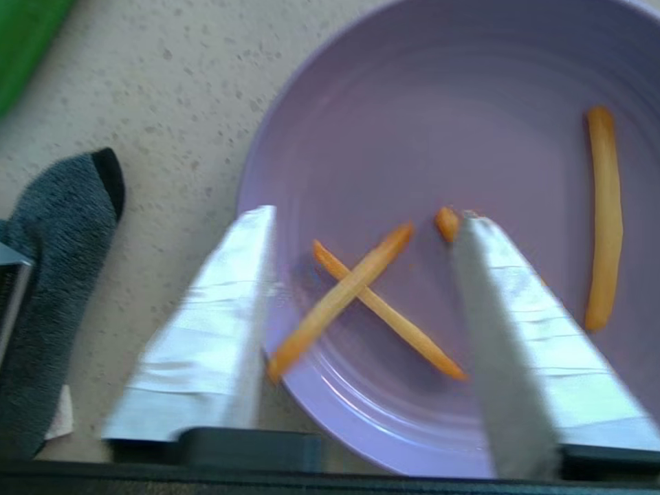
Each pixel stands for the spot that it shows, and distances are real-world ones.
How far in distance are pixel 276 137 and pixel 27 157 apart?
0.137 m

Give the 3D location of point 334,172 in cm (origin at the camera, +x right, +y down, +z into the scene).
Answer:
(0.2, -3.3, 19.7)

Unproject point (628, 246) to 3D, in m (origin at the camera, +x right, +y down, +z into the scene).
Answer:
(0.125, 0.000, 0.186)

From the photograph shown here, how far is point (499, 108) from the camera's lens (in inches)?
7.58

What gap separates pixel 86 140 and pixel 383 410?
0.193 m

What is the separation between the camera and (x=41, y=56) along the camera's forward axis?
21.7 cm

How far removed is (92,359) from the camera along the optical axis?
0.221 metres

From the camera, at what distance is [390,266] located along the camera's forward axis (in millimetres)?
200

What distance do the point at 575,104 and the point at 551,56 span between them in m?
0.023

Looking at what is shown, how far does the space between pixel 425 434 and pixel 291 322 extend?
7.5 cm

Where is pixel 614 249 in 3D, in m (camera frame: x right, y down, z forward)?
(0.115, 0.001, 0.181)

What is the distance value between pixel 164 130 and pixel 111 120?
29mm

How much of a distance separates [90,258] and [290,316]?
100mm

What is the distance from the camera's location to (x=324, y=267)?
19.8cm

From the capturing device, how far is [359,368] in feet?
0.646

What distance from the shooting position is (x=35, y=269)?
19.7cm

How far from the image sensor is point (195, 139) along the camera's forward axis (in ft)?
0.693

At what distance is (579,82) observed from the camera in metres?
0.182
